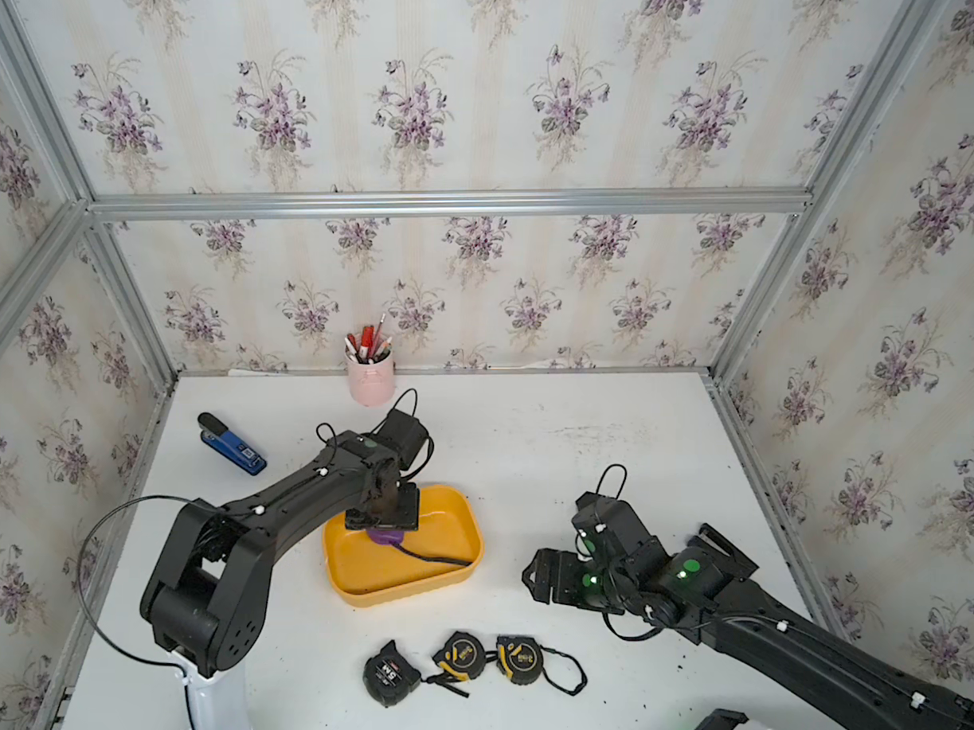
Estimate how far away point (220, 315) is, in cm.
115.8
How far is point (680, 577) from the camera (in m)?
0.57
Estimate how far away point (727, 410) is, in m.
1.23
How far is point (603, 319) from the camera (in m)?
1.19
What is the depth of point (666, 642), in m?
0.87
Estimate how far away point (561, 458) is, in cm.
110.3
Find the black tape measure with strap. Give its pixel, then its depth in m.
(389, 678), 0.800 m
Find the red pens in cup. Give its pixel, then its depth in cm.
(369, 349), 114.0 cm
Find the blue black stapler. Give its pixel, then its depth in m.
(215, 434), 1.068 m
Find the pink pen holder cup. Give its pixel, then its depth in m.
(372, 383), 1.121 m
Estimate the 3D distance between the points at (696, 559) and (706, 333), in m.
0.78
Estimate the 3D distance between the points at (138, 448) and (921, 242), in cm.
133.6
